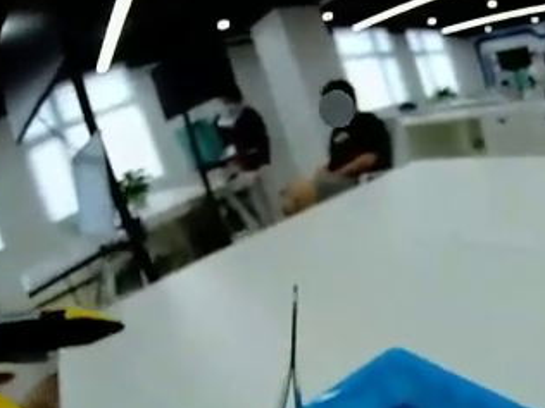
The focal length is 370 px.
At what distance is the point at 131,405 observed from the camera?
0.338 metres

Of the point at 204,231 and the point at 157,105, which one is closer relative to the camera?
the point at 204,231

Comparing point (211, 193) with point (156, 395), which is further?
point (211, 193)

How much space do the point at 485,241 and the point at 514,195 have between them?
0.740 ft

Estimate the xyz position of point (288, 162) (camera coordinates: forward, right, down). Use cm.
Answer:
(435.8, 19.3, -49.7)

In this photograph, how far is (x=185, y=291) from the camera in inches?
25.41

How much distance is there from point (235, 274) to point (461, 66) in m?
6.529

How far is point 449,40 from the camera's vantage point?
5.552 metres

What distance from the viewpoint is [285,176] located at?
4.342 meters

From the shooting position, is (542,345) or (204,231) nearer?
(542,345)

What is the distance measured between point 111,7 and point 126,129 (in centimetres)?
140.5

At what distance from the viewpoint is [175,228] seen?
109.98 inches

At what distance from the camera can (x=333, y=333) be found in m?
0.375

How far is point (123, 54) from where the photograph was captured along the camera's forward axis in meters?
3.677

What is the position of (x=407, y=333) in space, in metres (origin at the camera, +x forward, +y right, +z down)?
(0.330, 0.136, 0.127)

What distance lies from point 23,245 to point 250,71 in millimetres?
3304

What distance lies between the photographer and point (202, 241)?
2857mm

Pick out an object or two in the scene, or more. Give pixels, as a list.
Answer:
- tweezers (294, 353)
